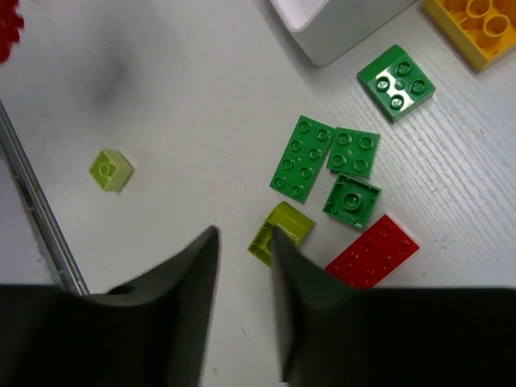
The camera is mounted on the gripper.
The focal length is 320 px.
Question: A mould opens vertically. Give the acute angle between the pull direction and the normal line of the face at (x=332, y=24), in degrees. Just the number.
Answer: 87

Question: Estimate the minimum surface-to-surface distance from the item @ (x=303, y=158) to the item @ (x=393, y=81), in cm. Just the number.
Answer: 3.5

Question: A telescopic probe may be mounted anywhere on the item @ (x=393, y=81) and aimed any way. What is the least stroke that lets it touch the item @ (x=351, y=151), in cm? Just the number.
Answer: 1.2

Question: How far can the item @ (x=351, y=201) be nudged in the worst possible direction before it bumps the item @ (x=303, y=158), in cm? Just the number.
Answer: 1.6

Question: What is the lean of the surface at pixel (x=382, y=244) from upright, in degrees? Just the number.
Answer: 88

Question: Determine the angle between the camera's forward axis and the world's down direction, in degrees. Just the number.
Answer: 23

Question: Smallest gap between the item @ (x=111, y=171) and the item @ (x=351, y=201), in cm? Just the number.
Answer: 20.1

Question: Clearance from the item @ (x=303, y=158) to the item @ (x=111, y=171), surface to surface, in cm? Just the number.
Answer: 15.4

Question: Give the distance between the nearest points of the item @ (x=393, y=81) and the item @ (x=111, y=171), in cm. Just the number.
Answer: 23.0

